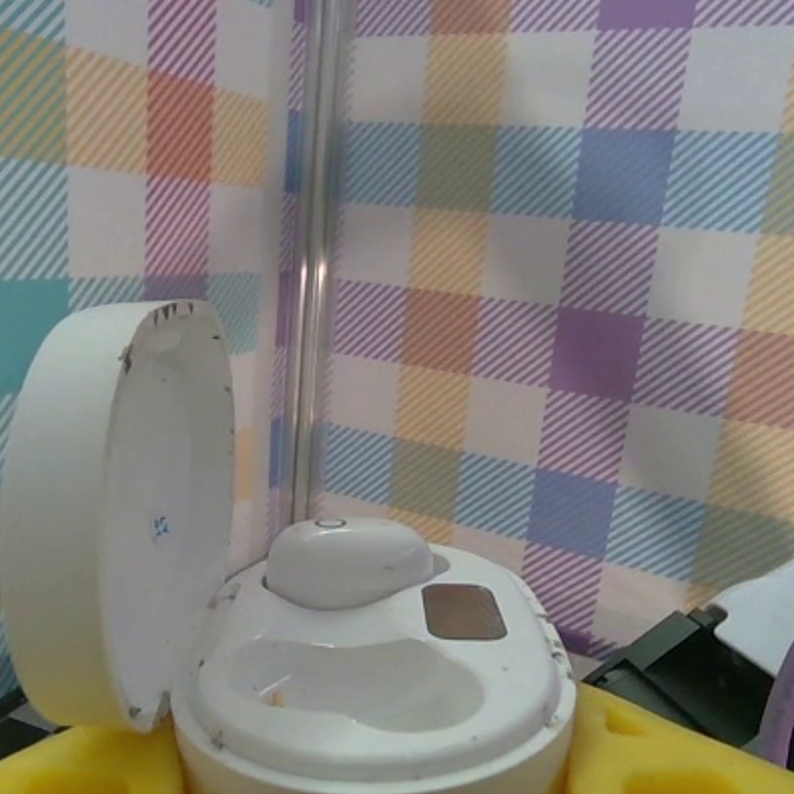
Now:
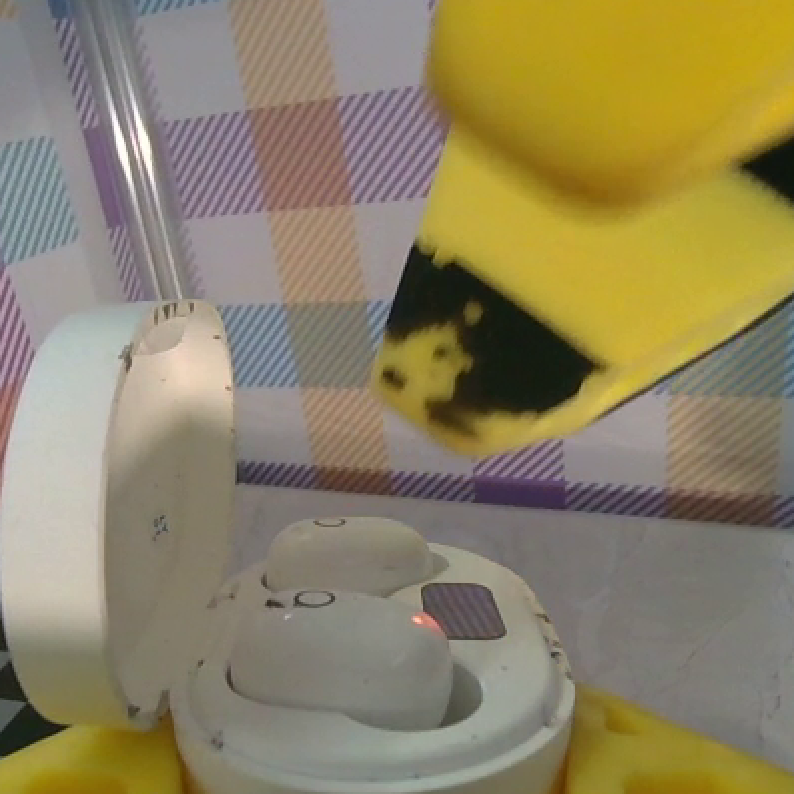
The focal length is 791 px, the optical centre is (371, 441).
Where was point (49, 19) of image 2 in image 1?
[281, 190]
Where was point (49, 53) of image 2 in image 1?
[274, 214]
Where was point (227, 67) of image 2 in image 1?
[401, 253]
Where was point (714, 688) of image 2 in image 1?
out of view
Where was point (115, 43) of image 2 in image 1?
[322, 216]
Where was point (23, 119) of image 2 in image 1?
[245, 257]
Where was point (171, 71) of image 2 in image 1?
[356, 245]
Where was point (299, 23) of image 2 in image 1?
[466, 238]
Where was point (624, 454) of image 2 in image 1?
[644, 623]
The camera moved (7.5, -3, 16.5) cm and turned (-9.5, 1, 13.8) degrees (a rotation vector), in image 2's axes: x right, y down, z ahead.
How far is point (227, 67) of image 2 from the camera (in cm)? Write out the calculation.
In image 1: (401, 253)
Lens distortion: small
Corrected for the turn = (401, 253) rotated by (9.5, -1, -13.8) degrees = (324, 108)
Disparity in x = 324 - 227 = 97 px
Pixels from centre = 324 - 371 = -47 px
Depth = (focal length · move right - pixels from centre · move ahead) / disparity = (791 · 7.5 - (-47) · 16.5) / 97 = (5932.5 - (-775.5)) / 97 = 6708 / 97 = 69.2 cm
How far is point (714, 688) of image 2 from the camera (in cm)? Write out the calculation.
In image 1: out of view, so can't triangulate
Depth ≈ 46.0 cm
